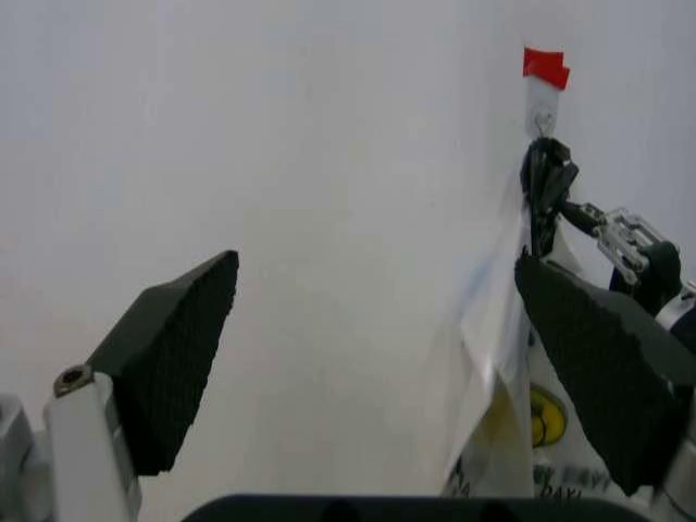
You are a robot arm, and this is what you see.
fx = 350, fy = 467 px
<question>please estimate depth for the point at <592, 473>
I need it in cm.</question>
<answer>44.5 cm</answer>
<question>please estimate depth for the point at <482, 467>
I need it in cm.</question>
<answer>45.9 cm</answer>
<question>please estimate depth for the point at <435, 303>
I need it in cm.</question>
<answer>45.2 cm</answer>
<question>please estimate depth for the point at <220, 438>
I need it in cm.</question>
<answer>44.3 cm</answer>
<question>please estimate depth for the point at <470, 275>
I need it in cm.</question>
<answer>45.3 cm</answer>
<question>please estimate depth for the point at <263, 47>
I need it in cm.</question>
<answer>40.5 cm</answer>
